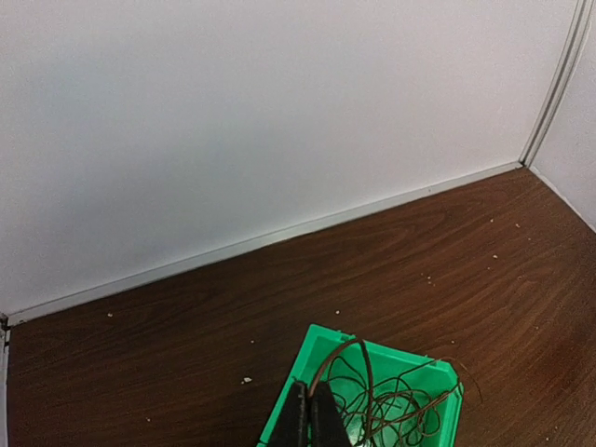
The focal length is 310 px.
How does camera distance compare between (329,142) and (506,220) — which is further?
(506,220)

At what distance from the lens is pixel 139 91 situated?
26.1 centimetres

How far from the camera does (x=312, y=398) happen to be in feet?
0.28

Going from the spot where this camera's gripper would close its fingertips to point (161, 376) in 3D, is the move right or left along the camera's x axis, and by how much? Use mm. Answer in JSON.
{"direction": "left", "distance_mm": 171}

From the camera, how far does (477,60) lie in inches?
15.68

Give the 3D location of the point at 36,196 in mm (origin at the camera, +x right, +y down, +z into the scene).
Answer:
(-315, -42, 272)

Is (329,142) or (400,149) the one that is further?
(400,149)

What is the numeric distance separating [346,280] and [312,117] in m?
0.22

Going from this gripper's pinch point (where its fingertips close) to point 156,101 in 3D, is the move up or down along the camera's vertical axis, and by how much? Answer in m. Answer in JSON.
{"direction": "up", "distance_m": 0.187}

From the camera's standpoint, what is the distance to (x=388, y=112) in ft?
1.35

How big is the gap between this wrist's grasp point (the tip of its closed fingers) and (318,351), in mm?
200

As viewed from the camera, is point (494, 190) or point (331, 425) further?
point (494, 190)

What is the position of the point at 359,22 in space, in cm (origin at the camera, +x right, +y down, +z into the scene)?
(6.2, -24.0, 30.0)

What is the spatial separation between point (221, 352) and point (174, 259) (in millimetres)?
166

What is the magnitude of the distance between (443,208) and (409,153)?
4.65 inches

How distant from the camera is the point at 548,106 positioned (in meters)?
0.55

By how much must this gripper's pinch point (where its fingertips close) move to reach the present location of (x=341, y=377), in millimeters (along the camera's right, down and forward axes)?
(38, 107, 227)

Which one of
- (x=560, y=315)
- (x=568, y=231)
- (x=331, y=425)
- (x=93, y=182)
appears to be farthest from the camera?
(x=568, y=231)

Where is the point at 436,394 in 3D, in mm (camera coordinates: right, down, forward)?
(141, 174, 288)

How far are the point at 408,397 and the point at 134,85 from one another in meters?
0.43

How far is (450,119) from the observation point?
1.540 ft

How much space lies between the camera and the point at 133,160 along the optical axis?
1.012ft

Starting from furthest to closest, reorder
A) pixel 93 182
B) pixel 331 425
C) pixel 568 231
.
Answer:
pixel 568 231, pixel 93 182, pixel 331 425

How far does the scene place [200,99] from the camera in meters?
0.30

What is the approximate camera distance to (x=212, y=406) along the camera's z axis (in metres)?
0.30

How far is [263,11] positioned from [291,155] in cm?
18.7

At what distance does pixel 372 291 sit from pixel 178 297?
0.851 ft
